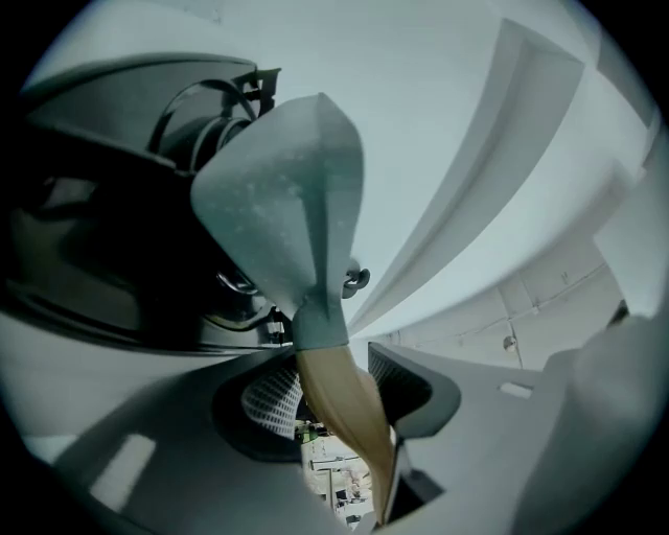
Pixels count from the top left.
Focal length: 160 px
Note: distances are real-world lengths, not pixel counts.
The point at (387, 294) is how far from the point at (401, 266)?
44.1 cm
What's the range from the camera to the point at (413, 190)?
46.1 cm
Which is closer to where the photo was taken from, the point at (448, 292) or the point at (401, 266)?
the point at (401, 266)
Does the camera see the point at (362, 268) from a shorter distance than the point at (428, 135)?
nope
please estimate depth for the point at (387, 294)
131.3 cm
The point at (475, 281) — depth?
101.2 cm
How far apart are the point at (448, 292) and the point at (475, 281) in real space, point to point?
23.5 cm
